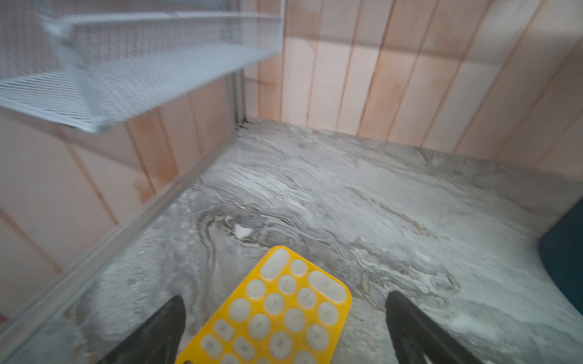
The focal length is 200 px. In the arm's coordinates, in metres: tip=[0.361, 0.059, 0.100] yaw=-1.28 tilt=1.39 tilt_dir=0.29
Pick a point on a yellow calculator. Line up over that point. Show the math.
Yellow calculator: pixel (278, 321)
Where the gripper would land: (278, 361)
Offset right in the picture: about -0.001 m
Offset up in the picture: about 0.023 m
Picture right, in the arm's axes = (cos(yaw), sin(yaw)) = (cos(-1.28), sin(-1.28)) = (0.287, -0.958)
Picture up, in the arm's axes = (-sin(yaw), cos(yaw)) = (0.958, 0.287)
Move = offset right * picture right + offset up * picture up = -0.001 * (0.287, -0.958) + 0.023 * (0.958, 0.287) = (0.022, 0.008) m
Target = tip + move = (0.361, 0.059) + (0.022, 0.008) = (0.383, 0.067) m
Distance to move = sqrt(0.022^2 + 0.008^2) = 0.023 m
Lined up before moving (within 0.02 m)? 0.023 >= 0.02, so no
